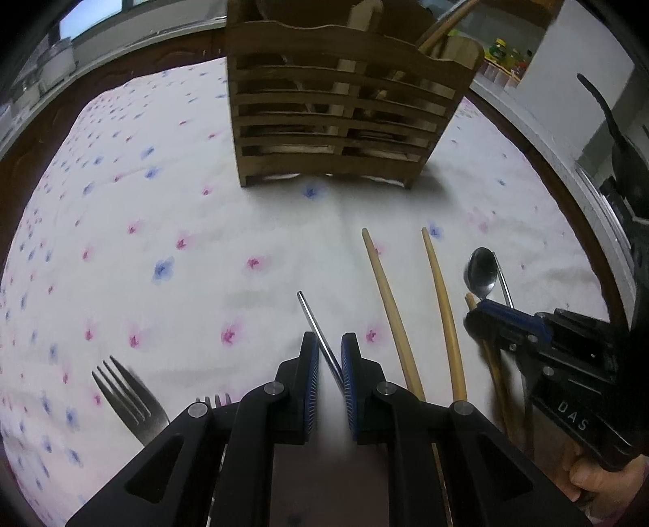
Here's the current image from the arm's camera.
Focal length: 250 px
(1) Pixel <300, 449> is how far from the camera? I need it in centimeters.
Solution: Pixel <300, 449> sits about 9.4cm away.
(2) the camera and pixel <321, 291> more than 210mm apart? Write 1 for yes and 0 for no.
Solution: 0
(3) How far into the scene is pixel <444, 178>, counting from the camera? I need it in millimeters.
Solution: Pixel <444, 178> sits about 198mm away.
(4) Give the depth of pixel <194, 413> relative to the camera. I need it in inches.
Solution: 2.4in.
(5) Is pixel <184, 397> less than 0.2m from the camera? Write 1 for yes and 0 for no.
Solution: 1
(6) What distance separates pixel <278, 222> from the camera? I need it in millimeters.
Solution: Roughly 146mm.
